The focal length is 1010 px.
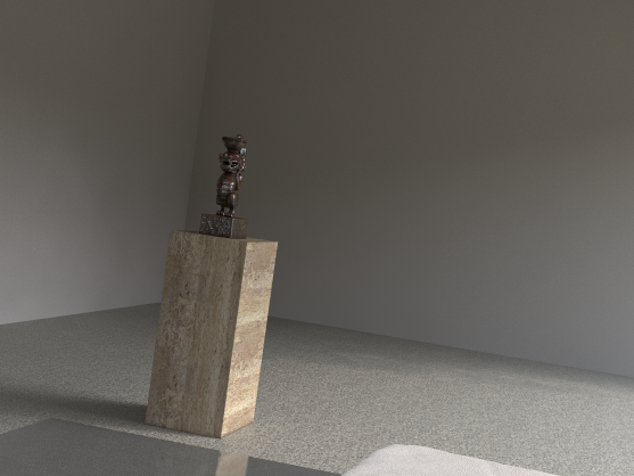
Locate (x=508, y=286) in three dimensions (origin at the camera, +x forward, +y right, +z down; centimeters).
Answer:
(676, 130, 33)

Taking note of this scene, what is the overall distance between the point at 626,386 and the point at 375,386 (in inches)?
77.1

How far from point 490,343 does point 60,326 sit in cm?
283

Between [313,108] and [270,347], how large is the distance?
2067 millimetres

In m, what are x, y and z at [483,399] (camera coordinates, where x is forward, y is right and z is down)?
(5.00, 0.83, 0.81)

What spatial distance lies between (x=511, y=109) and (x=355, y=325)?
1.83 metres

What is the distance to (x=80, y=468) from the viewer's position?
9.95ft

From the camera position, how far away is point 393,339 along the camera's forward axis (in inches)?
269

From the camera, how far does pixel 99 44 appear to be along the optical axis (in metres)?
5.95

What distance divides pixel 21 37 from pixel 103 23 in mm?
801

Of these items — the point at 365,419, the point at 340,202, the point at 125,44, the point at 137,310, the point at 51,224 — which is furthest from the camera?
the point at 340,202

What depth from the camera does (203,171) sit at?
7385 mm

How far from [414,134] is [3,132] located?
2.83 m

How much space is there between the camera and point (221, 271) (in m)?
3.58

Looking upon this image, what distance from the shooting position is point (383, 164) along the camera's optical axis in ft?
23.0

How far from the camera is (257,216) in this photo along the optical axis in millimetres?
7268

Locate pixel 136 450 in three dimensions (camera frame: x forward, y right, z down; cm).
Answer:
(330, -58, 68)

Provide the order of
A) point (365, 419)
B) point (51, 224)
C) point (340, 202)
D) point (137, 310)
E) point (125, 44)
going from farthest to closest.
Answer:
point (340, 202)
point (137, 310)
point (125, 44)
point (51, 224)
point (365, 419)

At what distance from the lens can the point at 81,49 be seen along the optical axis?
18.9 feet

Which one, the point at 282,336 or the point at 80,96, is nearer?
the point at 80,96

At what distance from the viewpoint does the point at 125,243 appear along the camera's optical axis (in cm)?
660

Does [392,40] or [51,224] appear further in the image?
[392,40]
